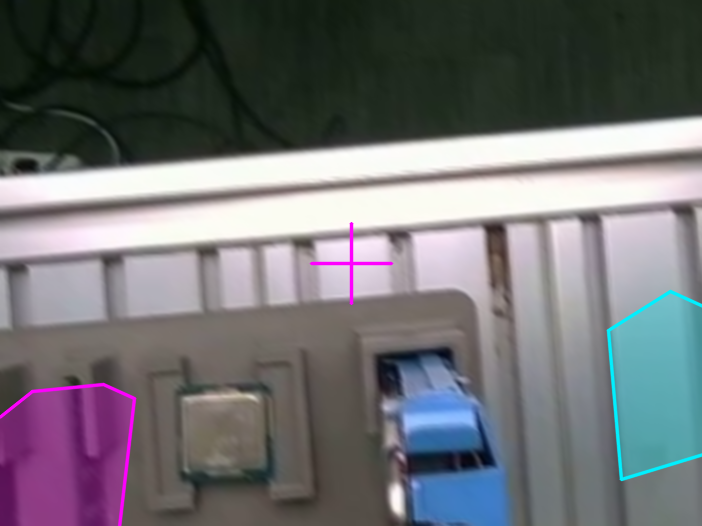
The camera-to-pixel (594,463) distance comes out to 33.3 cm.
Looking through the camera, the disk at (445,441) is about 18.9 cm away.
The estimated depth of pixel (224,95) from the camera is 117.8 cm.
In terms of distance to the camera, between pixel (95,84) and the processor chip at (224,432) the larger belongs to pixel (95,84).
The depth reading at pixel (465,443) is 18.9 cm.
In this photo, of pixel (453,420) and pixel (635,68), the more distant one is pixel (635,68).
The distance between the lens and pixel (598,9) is 115.3 cm.
